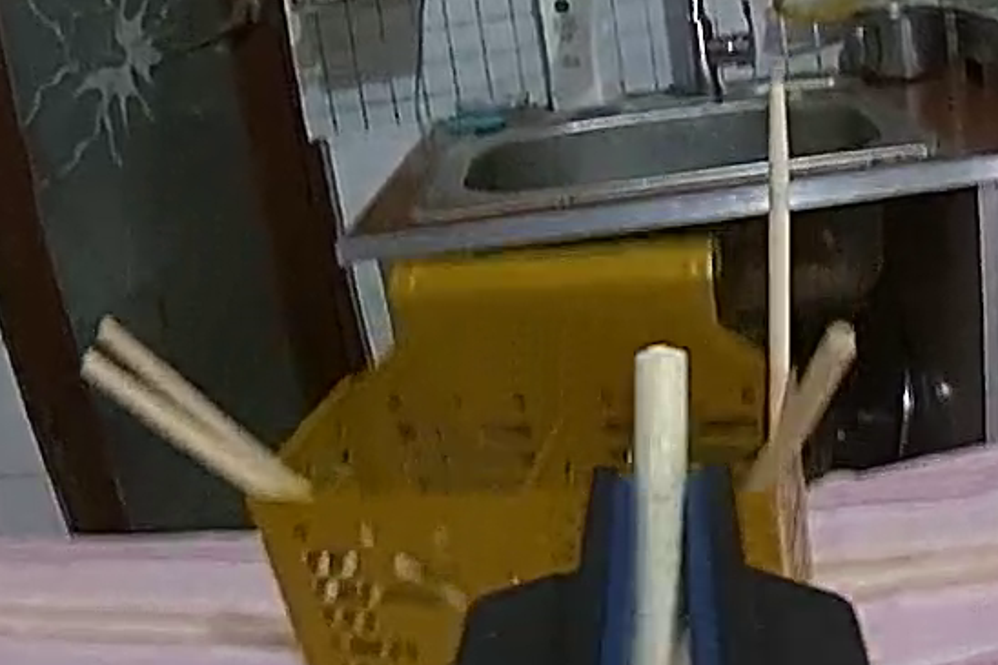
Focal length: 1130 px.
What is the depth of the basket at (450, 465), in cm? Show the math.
Actual span ≈ 16.0 cm
Opposite edges: (274, 569), (712, 265)
Apparent span = √((712 - 274)² + (569 - 265)²) = 533 px
Depth = focal length · actual span / apparent span = 1130 · 16.0 / 533 = 33.9 cm
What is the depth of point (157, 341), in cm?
171.1
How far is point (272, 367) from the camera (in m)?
1.72
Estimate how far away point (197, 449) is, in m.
0.29
